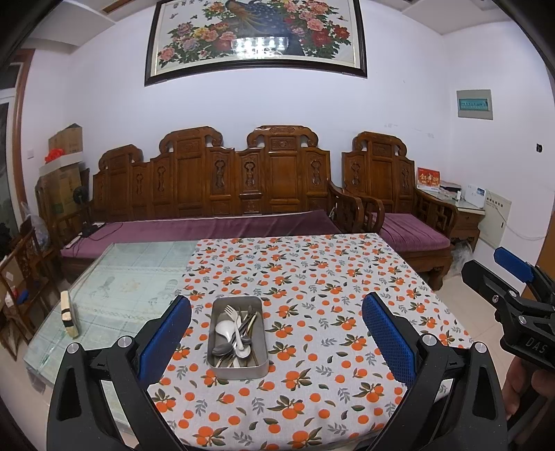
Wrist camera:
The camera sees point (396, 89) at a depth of 4.2 feet.
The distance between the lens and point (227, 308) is 1.7 feet.
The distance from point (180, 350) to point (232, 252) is 1.5 feet.
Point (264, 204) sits 5.0 feet from the camera.
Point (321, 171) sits 5.0 feet from the camera.
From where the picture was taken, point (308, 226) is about 4.4 feet away.
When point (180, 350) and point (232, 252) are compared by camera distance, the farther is point (232, 252).
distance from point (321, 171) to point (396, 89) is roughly 3.5 feet
